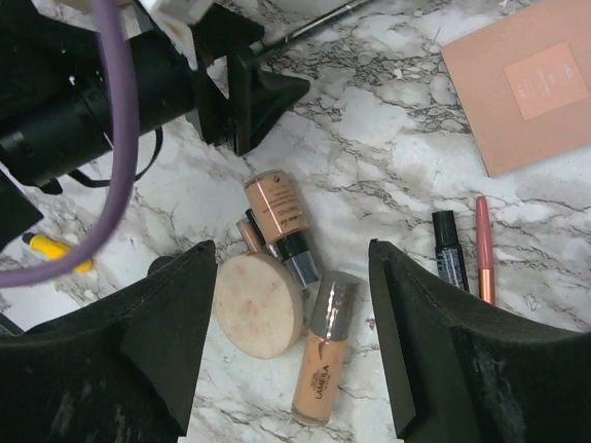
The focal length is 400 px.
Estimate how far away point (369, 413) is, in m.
0.318
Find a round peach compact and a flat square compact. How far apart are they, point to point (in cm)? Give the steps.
Round peach compact: pixel (255, 304), depth ≈ 33.1 cm
Flat square compact: pixel (548, 78), depth ≈ 26.4 cm
Offset in the image plane ≈ 26.2 cm
Depth offset = 33.1 − 26.4 = 6.7 cm
Straight-line distance = √(offset in the image plane² + depth offset²) = √(26.2² + 6.7²) = 27.0 cm
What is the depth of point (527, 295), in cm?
27.8
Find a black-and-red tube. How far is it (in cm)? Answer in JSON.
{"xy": [448, 249], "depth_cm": 28.1}
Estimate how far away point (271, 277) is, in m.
0.318
